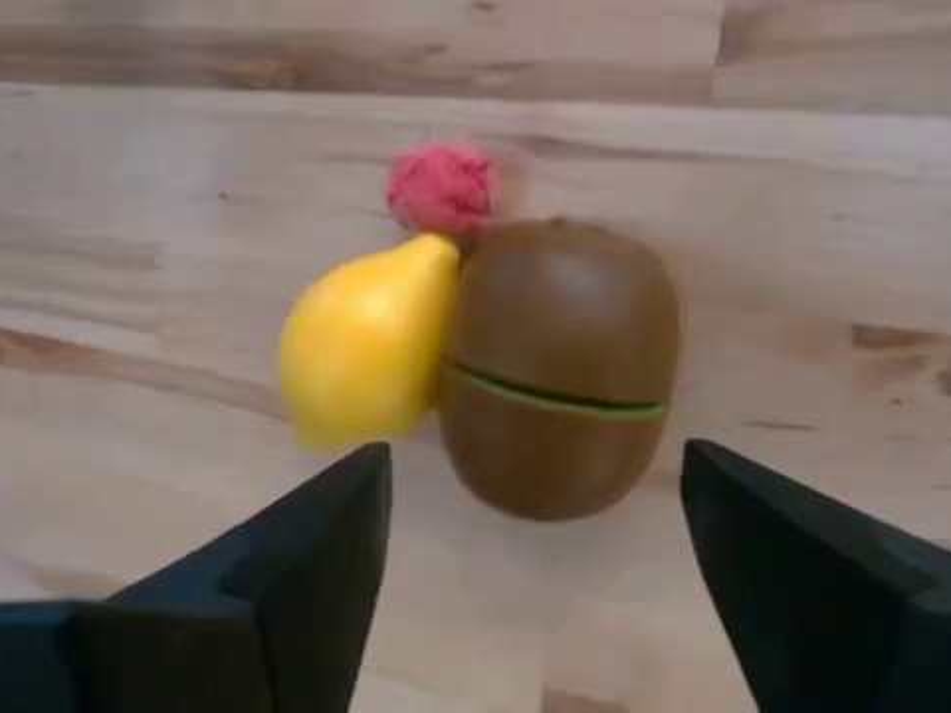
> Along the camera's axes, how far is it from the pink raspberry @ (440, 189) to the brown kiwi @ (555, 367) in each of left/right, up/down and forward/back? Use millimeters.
Right: 24mm, then down: 41mm, then back: 26mm
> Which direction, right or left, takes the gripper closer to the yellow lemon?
Left
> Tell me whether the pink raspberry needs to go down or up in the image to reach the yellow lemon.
Down
